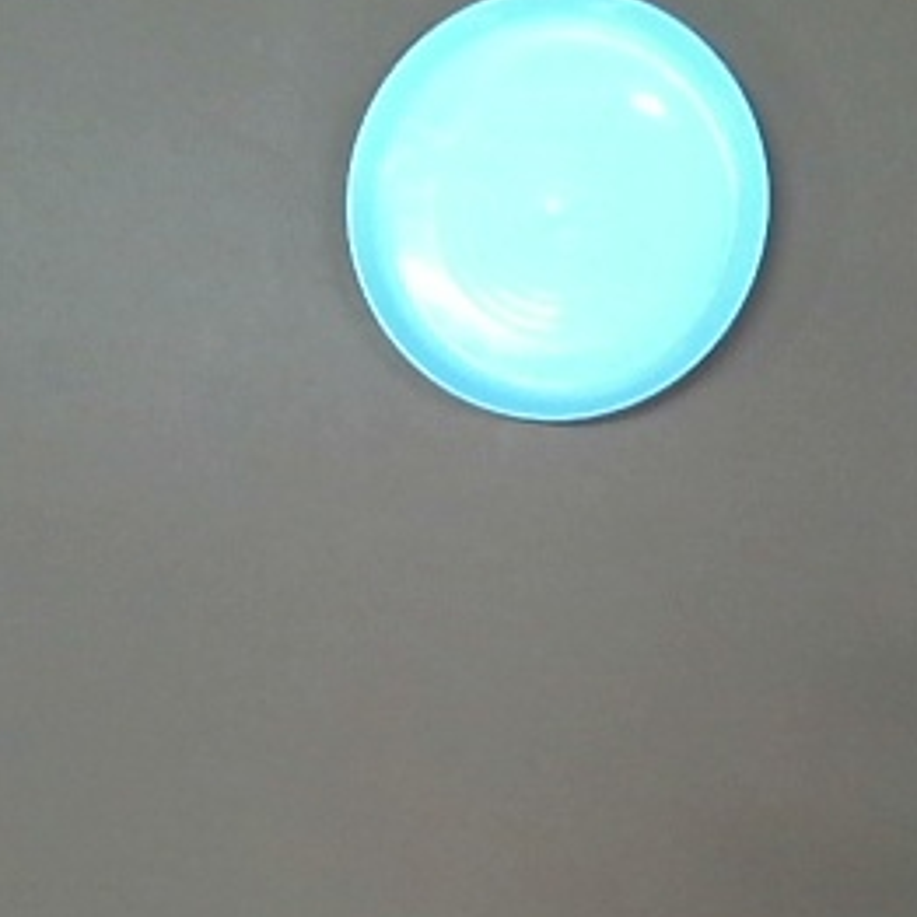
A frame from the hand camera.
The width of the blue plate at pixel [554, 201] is 18.7 centimetres.
